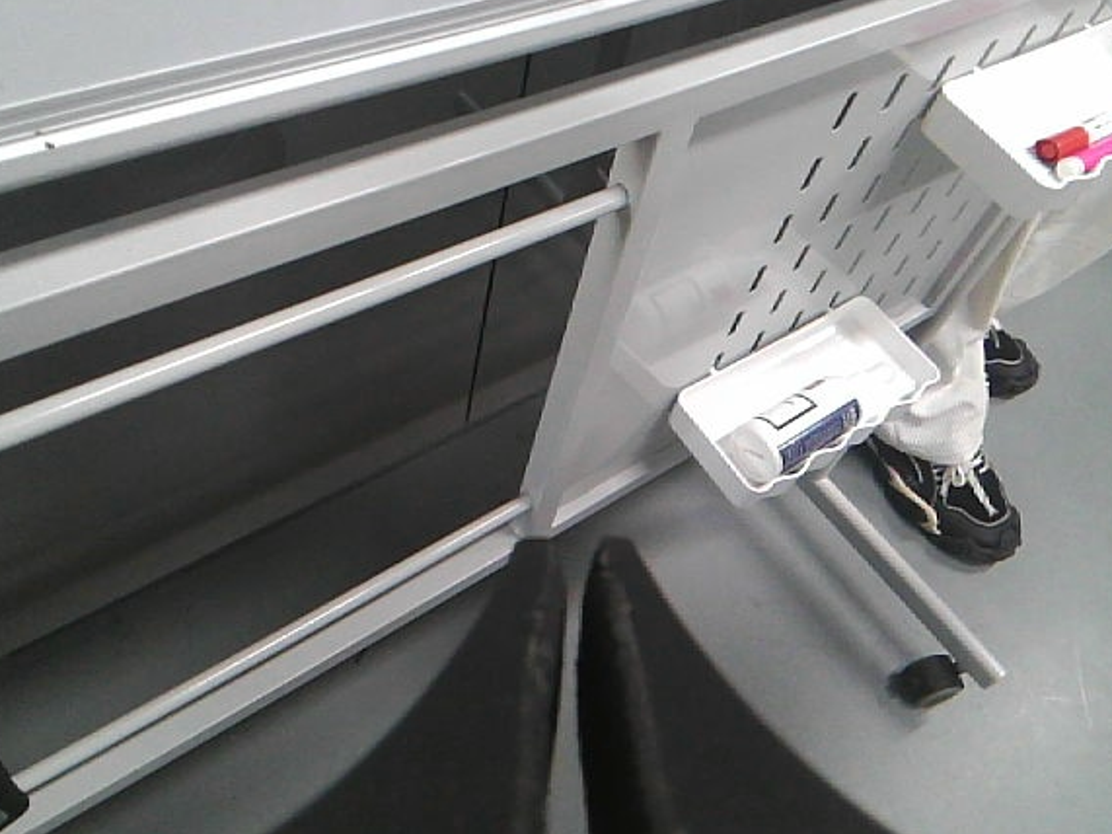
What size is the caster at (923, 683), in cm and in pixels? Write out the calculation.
Physical size ≈ 7.7 cm
Endpoints: (896, 697), (957, 667)
Size in pixels = √((957 − 896)² + (697 − 667)²) = 68 px
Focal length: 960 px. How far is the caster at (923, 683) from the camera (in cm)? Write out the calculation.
Distance from the camera = focal length × physical size / size in pixels = 960 × 7.7 / 68 = 108.7 cm
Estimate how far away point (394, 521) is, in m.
1.055
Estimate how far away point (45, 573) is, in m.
0.808
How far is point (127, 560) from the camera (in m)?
0.865
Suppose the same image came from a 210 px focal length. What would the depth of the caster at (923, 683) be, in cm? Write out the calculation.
Distance from the camera = focal length × physical size / size in pixels = 210 × 7.7 / 68 = 23.8 cm
